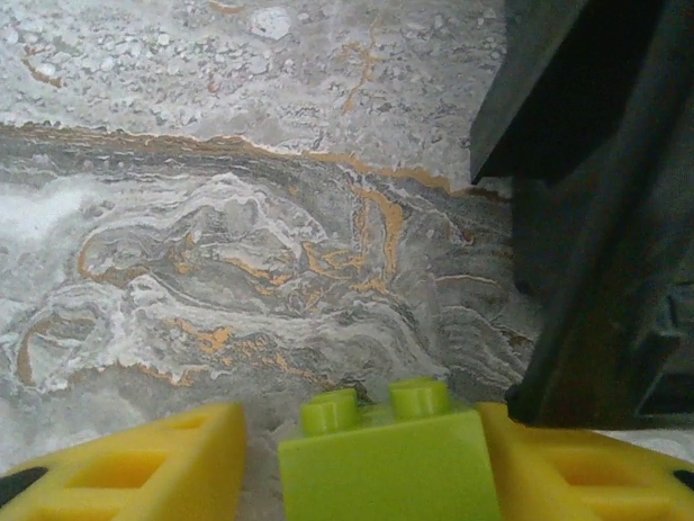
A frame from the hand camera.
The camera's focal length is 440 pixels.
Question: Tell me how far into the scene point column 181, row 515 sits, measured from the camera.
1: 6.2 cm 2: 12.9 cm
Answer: 1

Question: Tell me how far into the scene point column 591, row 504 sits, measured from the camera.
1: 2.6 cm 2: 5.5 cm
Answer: 2

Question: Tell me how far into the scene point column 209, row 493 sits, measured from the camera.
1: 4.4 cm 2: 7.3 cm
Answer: 2

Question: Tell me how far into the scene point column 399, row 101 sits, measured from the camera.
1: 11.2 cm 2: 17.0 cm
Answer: 1

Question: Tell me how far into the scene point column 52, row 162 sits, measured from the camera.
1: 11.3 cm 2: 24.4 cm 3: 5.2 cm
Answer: 1

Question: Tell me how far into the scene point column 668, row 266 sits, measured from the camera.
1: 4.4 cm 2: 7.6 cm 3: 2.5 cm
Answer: 1

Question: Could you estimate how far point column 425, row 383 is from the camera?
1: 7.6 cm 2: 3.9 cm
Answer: 1

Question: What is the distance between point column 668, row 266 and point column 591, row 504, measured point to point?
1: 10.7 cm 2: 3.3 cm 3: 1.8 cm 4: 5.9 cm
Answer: 2

